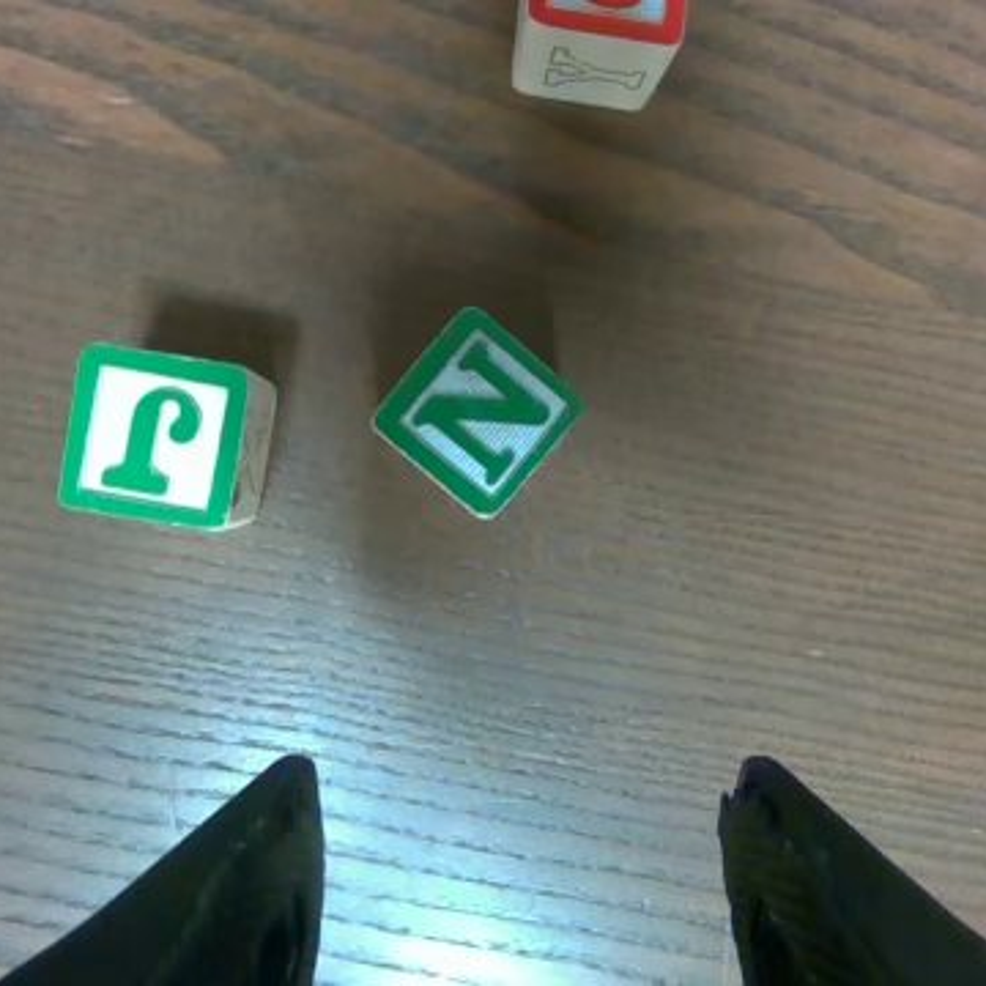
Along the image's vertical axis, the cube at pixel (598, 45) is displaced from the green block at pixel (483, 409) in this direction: up.
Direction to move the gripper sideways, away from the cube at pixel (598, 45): left.
